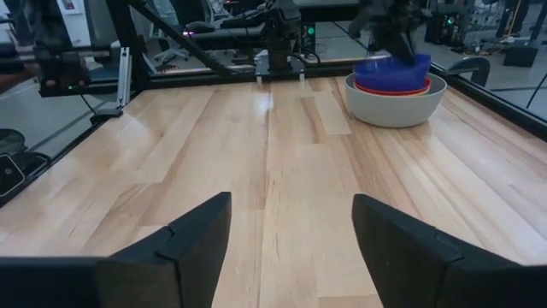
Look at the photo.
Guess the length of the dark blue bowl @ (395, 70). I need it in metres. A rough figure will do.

Roughly 0.11 metres.

